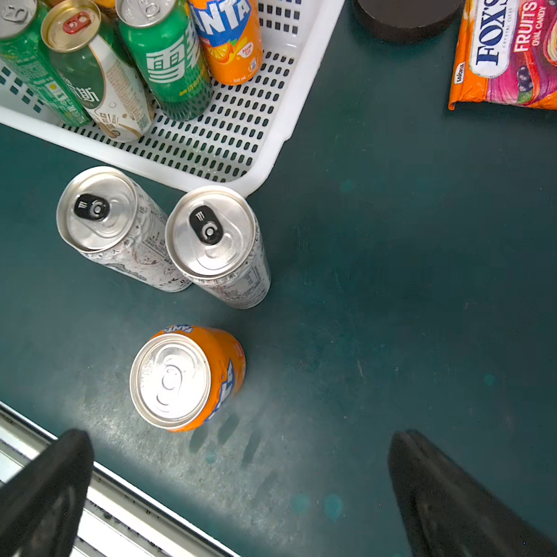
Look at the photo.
Prompt: To slide the green Sprite can at (158, 31) toward the centre of the photo, which side of it should I push, right or left?
Response: left

Prompt: In a selfie-style mirrored version of this photo, is the colourful candy bag at (542, 53) on the right side?
Response: no

